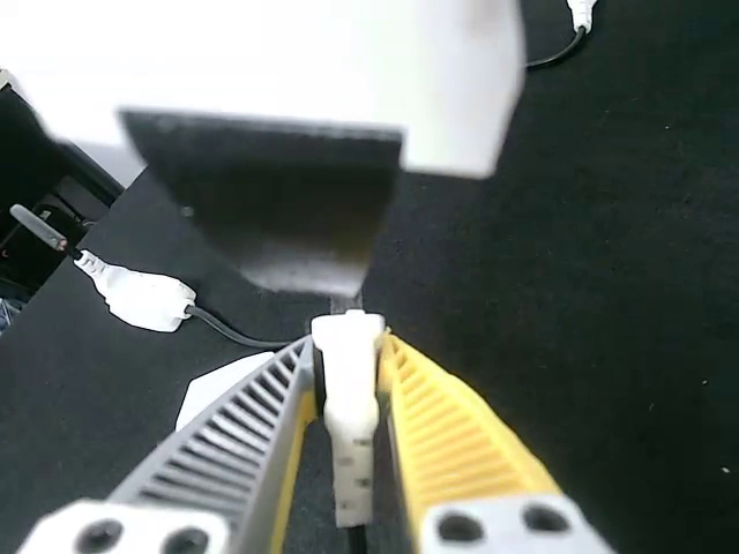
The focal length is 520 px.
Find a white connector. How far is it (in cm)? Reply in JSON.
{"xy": [349, 428], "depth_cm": 10.9}
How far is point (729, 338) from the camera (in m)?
0.174
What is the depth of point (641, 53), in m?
0.274
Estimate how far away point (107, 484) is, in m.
0.274
